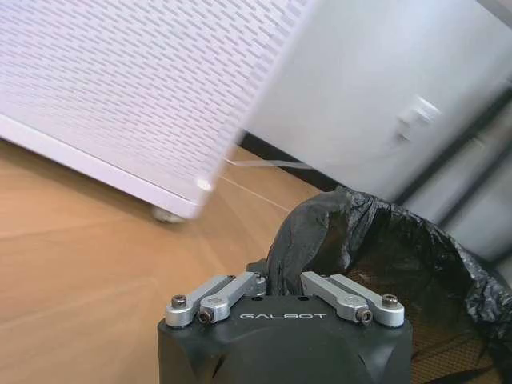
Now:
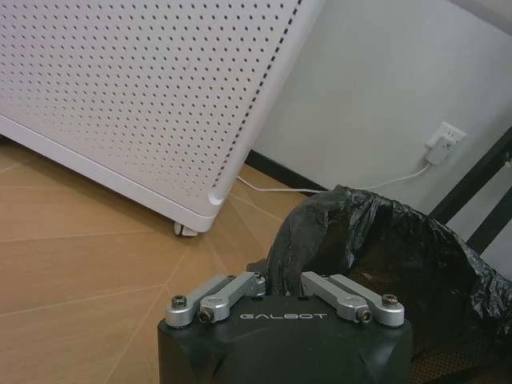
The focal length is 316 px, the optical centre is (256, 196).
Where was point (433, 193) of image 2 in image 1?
[403, 167]
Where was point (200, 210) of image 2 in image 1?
[189, 196]
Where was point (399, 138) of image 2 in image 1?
[377, 112]
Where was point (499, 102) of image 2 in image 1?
[472, 80]
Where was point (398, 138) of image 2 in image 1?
[375, 112]
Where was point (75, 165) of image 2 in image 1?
[36, 145]
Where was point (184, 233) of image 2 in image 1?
[171, 220]
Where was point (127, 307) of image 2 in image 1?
[118, 309]
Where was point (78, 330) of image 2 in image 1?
[66, 342]
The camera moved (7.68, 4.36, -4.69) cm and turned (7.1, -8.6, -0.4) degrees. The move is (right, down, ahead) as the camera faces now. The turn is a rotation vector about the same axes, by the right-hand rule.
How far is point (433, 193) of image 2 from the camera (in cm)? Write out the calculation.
In image 1: (403, 167)
Lens distortion: small
With the camera's turn undone = (403, 167) rotated by (-7.1, 8.6, 0.4) degrees = (465, 207)
Parallax in x = 465 − 433 = 32 px
Pixels from centre = 465 − 256 = 209 px
Depth = (focal length × move right − pixels from centre × move ahead) ÷ parallax = (316 × 7.68 − 209 × (-4.69)) ÷ 32 = (2426.88 − (-980.21)) ÷ 32 = 3407.09 ÷ 32 = 106.5 cm
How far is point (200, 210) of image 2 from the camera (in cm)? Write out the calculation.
In image 1: (189, 196)
Lens distortion: small
With the camera's turn undone = (189, 196) rotated by (-7.1, 8.6, 0.4) degrees = (237, 235)
Parallax in x = 237 − 200 = 37 px
Pixels from centre = 237 − 256 = -19 px
Depth = (focal length × move right − pixels from centre × move ahead) ÷ parallax = (316 × 7.68 − (-19) × (-4.69)) ÷ 37 = (2426.88 − 89.11) ÷ 37 = 2337.77 ÷ 37 = 63.2 cm
